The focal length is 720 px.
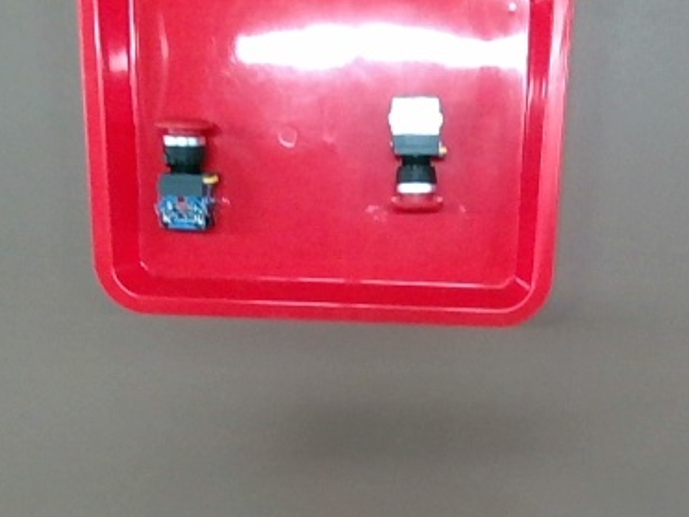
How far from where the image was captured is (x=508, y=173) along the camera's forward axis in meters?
0.530

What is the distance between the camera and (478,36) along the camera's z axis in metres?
0.520

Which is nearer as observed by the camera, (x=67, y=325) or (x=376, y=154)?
(x=376, y=154)

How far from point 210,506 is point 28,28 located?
386mm

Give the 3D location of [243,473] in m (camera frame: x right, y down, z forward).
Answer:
(-0.082, 0.175, 0.583)

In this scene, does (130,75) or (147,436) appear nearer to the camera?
(130,75)

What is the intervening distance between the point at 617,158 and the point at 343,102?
206 mm

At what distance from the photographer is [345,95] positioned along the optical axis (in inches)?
21.10

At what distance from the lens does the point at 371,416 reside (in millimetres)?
566

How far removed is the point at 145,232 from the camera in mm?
565

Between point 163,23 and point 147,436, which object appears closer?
point 163,23

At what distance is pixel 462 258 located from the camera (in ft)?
1.778

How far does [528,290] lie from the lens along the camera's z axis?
0.512 meters

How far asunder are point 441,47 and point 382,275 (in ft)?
0.560

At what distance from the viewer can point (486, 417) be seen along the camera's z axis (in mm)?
557

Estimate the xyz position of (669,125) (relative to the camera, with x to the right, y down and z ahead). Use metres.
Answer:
(0.239, -0.098, 0.514)

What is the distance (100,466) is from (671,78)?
0.535m
